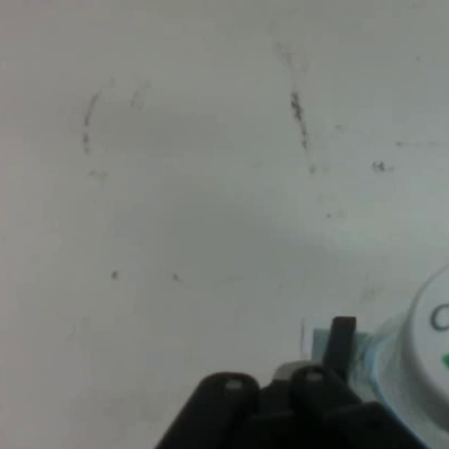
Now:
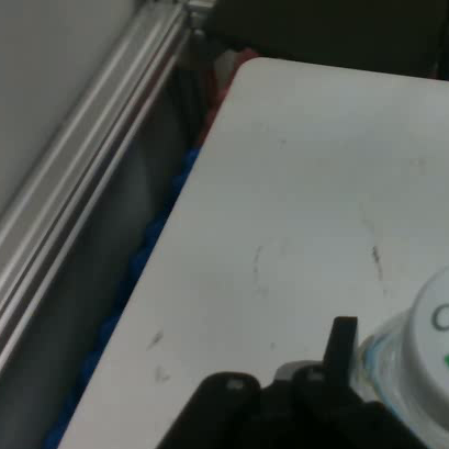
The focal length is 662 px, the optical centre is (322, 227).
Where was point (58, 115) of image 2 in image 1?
out of view
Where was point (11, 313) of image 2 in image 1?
out of view
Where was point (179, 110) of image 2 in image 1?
out of view
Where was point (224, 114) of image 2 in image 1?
out of view
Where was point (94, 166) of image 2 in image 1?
out of view
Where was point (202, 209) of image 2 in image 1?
out of view
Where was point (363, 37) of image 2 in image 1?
out of view
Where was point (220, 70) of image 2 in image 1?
out of view
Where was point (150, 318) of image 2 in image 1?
out of view
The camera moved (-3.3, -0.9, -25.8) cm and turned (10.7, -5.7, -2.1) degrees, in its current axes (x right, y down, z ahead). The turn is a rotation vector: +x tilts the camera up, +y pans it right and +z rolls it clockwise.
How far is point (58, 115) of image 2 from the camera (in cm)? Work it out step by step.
In image 1: out of view, so can't triangulate
Estimated depth ≈ 72.7 cm
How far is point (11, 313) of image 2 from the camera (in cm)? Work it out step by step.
In image 1: out of view, so can't triangulate
Estimated depth ≈ 58.6 cm
